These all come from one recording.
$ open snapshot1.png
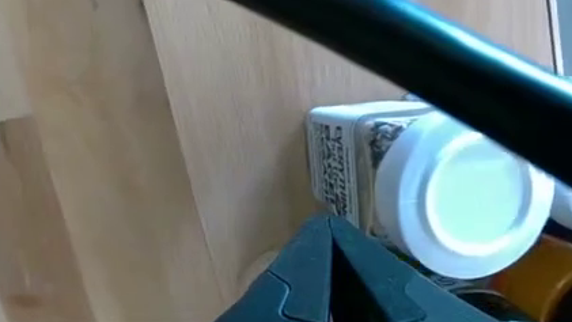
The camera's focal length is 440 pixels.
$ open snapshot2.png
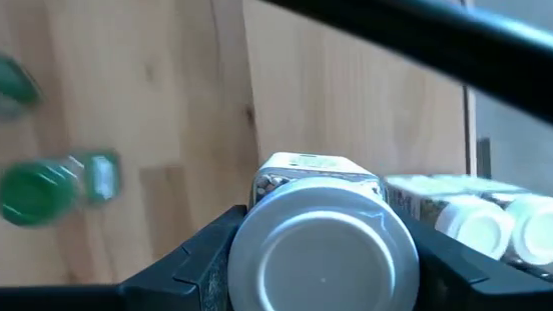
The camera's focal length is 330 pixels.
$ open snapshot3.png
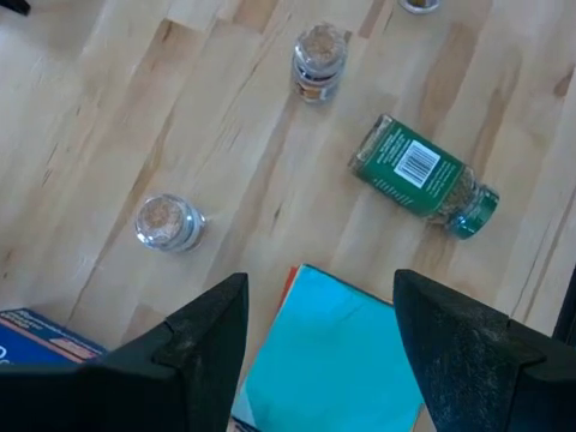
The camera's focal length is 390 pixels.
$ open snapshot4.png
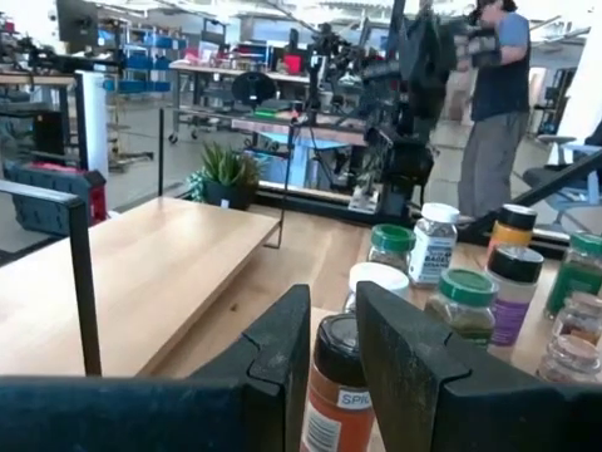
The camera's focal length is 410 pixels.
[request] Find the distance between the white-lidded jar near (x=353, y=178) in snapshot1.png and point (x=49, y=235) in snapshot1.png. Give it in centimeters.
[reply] 18.1 cm.
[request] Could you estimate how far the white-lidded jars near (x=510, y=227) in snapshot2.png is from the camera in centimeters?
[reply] 20.0 cm.
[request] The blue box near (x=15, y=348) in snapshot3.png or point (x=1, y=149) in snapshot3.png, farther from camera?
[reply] Point (x=1, y=149) in snapshot3.png.
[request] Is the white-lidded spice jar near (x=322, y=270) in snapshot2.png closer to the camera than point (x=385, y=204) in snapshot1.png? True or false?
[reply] True.
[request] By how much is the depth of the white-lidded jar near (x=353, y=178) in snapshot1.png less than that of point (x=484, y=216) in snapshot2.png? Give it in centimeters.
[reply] 5.0 cm.
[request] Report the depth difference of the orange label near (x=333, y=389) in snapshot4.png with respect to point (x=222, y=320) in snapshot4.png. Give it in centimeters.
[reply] -19.0 cm.
